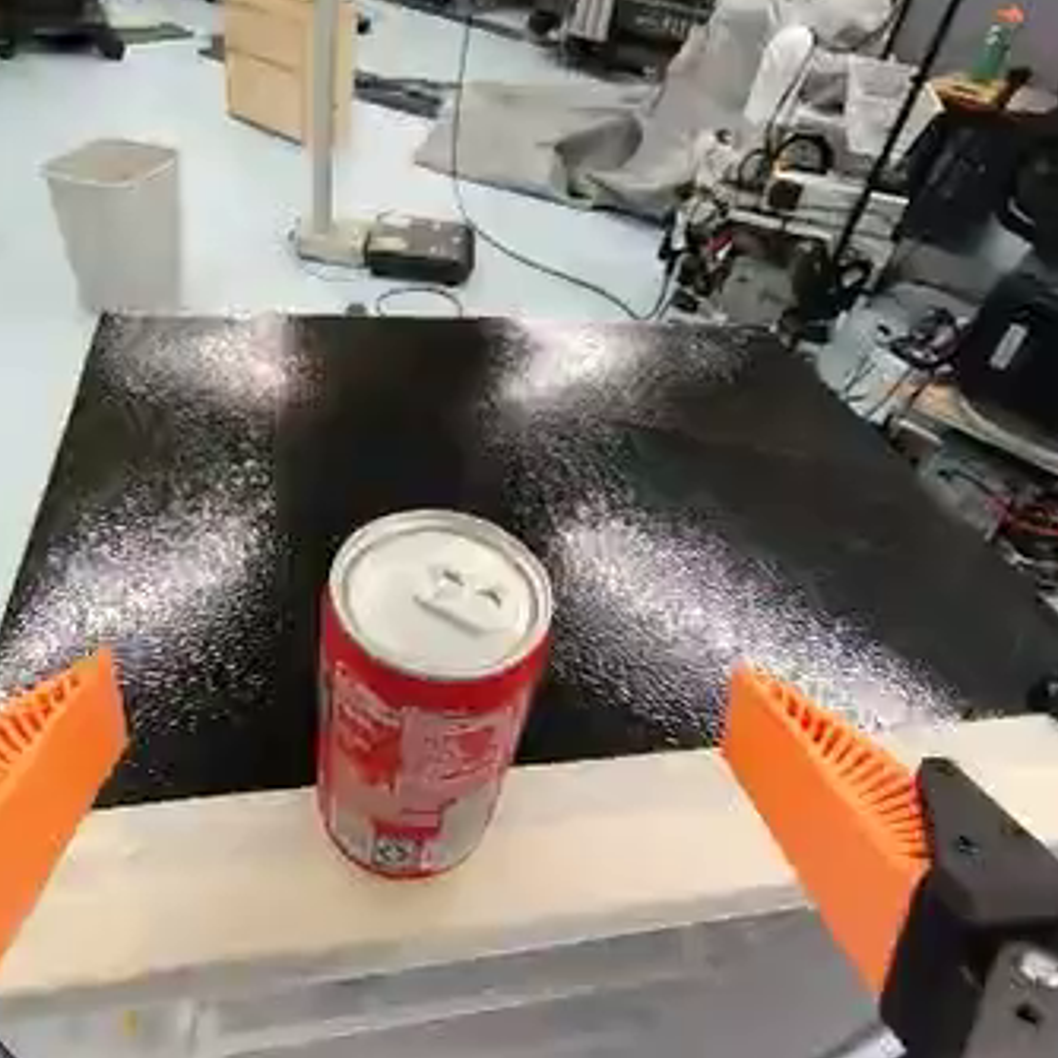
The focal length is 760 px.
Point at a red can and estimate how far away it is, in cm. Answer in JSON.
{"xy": [435, 628], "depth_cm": 17.5}
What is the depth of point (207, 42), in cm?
477.9
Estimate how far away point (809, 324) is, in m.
2.238
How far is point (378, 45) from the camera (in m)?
5.162
